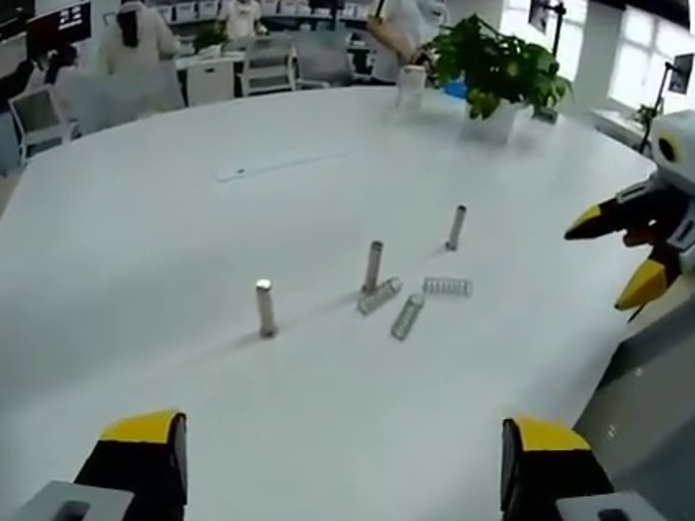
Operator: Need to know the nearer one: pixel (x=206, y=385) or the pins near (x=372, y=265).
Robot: Pixel (x=206, y=385)
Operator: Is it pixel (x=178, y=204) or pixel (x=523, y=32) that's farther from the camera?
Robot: Pixel (x=523, y=32)
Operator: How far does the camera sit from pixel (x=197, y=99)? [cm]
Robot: 254 cm
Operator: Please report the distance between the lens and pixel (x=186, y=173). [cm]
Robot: 56 cm
